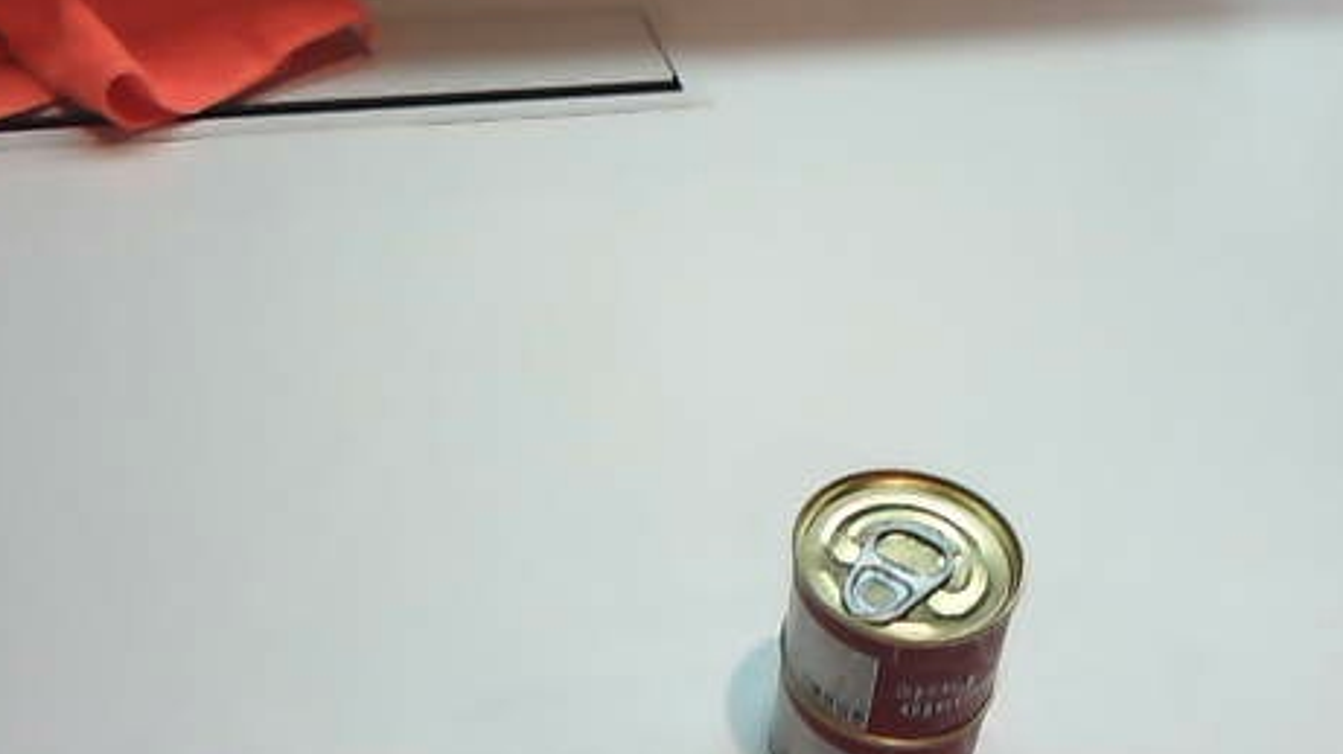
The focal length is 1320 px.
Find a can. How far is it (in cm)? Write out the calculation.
Position in the image: (904, 563)
Opposite edges: (888, 734), (917, 473)
Size in the image = √((917 − 888)² + (734 − 473)²) = 263 px
Real size ≈ 6.2 cm
Depth = focal length × real size / size in the image = 1320 × 6.2 / 263 = 31.1 cm
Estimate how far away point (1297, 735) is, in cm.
36.3
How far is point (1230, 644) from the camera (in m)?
0.39
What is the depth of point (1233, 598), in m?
0.40
